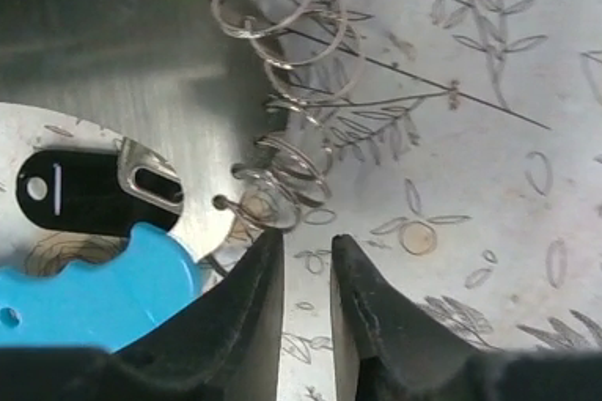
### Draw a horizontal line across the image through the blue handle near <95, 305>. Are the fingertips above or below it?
above

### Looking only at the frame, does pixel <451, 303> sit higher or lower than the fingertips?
lower

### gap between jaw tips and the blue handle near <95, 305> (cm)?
6.2 centimetres

